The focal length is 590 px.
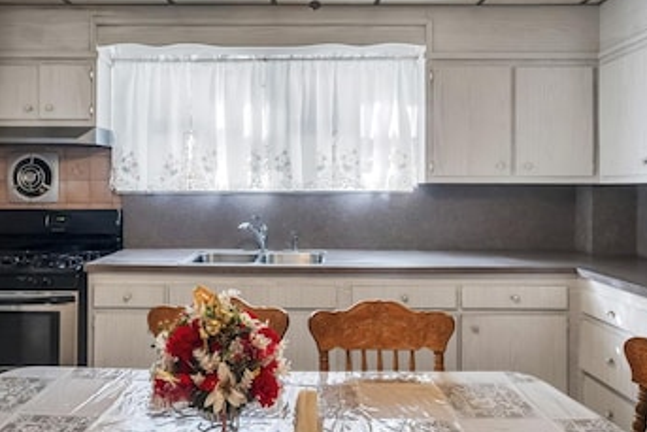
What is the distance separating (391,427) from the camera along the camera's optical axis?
1.36 meters

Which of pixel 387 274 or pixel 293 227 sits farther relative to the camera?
pixel 293 227

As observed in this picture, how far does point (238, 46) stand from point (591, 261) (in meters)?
2.35

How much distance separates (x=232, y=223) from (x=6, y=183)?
1.46m

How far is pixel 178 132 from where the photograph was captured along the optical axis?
3627mm

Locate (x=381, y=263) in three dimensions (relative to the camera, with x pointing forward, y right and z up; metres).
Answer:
(3.19, 0.31, -0.25)

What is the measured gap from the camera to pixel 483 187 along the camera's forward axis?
3.79 meters

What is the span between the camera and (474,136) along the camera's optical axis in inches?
137

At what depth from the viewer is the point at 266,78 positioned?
3619 millimetres

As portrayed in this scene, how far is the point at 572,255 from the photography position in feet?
11.9

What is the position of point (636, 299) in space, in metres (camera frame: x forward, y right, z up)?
(2.62, 1.35, -0.36)

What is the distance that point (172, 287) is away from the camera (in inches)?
121

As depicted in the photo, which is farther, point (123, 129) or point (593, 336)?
point (123, 129)

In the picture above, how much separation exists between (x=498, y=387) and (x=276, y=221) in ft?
7.50

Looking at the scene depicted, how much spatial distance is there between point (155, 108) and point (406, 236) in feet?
5.84

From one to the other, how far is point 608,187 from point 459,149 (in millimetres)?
970

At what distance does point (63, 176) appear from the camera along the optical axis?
3679 mm

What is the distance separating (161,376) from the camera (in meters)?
1.17

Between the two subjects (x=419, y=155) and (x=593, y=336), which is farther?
(x=419, y=155)

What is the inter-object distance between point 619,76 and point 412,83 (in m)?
1.14

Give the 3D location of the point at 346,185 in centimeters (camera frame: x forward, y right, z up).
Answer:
(364, 13, 19)
